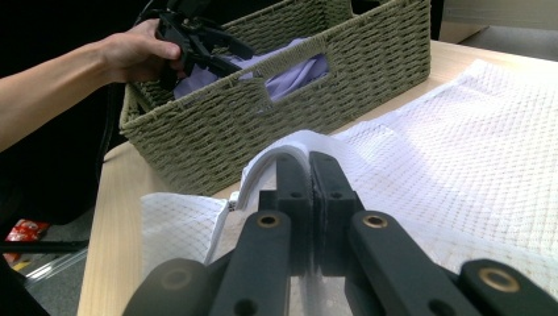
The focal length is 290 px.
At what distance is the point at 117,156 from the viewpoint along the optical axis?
0.507 meters

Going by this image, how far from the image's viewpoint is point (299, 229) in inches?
3.16

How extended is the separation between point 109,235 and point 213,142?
17.6cm

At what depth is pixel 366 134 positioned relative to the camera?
34.2 cm

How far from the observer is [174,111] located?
0.288 m

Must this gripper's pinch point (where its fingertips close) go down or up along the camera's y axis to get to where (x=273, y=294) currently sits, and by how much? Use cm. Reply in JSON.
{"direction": "down", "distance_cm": 1.7}

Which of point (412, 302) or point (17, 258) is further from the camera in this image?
point (17, 258)

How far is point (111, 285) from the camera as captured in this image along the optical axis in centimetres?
28.8

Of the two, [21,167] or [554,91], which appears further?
[21,167]

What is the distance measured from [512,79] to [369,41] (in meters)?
0.177

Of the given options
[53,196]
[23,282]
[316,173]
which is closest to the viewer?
[316,173]

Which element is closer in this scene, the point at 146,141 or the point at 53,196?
the point at 146,141

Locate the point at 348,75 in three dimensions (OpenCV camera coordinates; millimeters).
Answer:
(84, -99, 346)

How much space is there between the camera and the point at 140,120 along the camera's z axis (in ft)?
0.910

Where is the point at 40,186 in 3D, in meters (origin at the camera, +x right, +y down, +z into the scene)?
(-0.929, 0.113, 1.106)

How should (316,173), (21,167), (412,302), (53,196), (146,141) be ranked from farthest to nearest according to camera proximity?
(53,196), (21,167), (146,141), (316,173), (412,302)

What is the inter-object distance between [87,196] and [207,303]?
1402 mm

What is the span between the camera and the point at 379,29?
1.098 feet

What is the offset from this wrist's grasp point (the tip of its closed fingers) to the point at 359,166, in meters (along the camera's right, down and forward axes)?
(0.077, 0.003, 0.190)

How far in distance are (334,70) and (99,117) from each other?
1033 mm

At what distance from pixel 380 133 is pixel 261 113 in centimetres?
14.1

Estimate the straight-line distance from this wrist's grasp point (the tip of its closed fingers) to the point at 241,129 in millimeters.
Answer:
224

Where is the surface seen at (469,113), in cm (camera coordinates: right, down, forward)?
(21.3, -4.9, 31.8)

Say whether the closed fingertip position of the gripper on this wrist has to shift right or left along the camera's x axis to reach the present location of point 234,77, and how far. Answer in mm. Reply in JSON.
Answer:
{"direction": "left", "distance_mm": 54}

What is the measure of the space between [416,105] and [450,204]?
0.156 meters

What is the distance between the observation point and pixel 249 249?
0.198 feet

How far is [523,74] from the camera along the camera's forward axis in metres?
0.340
